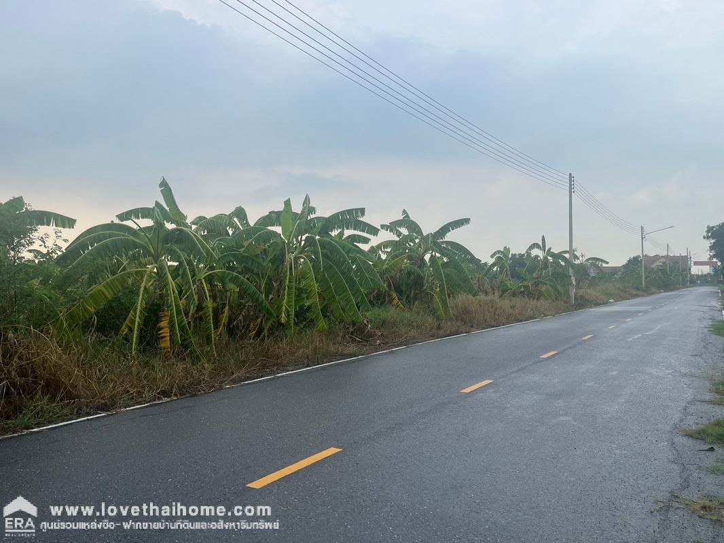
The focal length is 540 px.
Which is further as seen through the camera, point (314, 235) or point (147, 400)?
point (314, 235)

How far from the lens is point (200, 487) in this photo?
450 cm

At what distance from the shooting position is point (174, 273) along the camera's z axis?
35.5 feet

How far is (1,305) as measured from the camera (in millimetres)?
7723

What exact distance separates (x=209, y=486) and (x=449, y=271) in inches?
596

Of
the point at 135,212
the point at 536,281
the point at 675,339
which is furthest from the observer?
the point at 536,281

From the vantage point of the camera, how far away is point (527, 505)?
4.18 metres

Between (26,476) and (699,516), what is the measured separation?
18.2ft

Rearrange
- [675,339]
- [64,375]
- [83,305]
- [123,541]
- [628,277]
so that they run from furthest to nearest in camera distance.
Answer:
[628,277]
[675,339]
[83,305]
[64,375]
[123,541]

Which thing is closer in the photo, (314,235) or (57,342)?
(57,342)

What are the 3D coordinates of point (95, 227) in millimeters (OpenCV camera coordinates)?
(-5342, -878, 10875)

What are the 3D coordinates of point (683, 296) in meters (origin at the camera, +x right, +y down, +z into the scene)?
(30.93, 2.45, 52.19)

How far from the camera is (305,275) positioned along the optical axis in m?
12.5

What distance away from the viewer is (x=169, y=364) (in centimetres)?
914

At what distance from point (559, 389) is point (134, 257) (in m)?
8.46

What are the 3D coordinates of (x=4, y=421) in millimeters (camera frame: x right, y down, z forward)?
(-4270, 1788, 6480)

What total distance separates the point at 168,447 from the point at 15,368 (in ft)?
9.46

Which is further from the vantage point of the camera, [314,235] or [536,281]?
[536,281]

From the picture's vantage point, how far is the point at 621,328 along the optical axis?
1962 cm

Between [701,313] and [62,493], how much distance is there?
29908mm

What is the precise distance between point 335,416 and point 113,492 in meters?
3.00

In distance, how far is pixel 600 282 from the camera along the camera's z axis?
64.4m

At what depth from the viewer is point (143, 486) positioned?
4543 mm
